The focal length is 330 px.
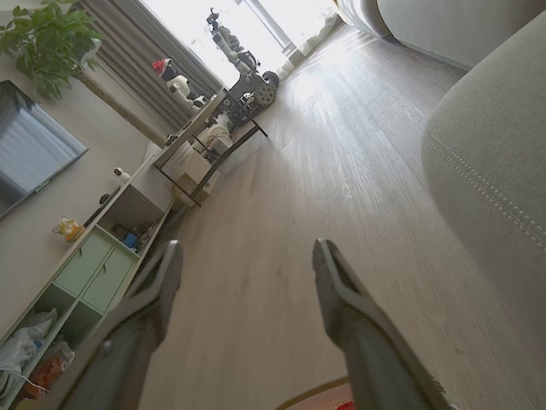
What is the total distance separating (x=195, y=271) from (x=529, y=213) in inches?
62.74

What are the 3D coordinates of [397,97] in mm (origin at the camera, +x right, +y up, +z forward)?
(493, 431, 1364)

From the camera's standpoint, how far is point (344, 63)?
2297 millimetres

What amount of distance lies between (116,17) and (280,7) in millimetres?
1799

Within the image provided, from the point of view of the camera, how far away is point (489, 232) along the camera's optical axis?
29.2cm

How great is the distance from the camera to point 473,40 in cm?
74.4

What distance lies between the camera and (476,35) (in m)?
0.714

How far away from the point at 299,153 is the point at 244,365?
3.559 feet

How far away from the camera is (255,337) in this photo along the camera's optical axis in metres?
0.972

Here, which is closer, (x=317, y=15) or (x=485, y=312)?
(x=485, y=312)

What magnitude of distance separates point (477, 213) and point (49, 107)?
331.9 cm

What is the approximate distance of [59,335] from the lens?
1.597m

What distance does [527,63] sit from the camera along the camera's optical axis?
0.327 m

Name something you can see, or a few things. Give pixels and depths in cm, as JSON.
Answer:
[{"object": "plant", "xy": [45, 43], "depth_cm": 292.2}, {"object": "low cabinet", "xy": [85, 271], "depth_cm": 166.8}]

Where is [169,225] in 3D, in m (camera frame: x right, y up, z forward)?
(-0.913, -0.181, 2.863)

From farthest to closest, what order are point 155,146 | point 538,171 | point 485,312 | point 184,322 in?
point 155,146 > point 184,322 > point 485,312 > point 538,171

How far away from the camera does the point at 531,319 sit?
260 millimetres

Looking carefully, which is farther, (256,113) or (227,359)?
(256,113)
